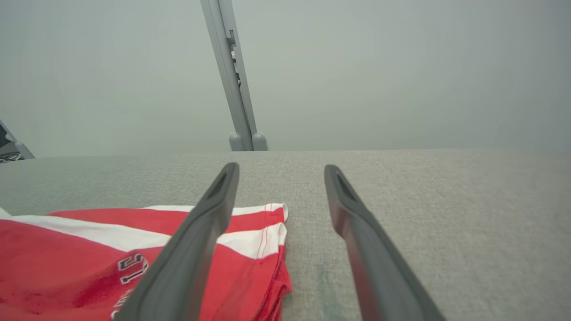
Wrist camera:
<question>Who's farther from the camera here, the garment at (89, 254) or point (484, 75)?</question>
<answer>point (484, 75)</answer>
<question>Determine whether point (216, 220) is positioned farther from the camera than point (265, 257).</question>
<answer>No</answer>
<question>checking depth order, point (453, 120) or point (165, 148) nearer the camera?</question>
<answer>point (453, 120)</answer>
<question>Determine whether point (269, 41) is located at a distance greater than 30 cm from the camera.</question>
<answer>Yes</answer>
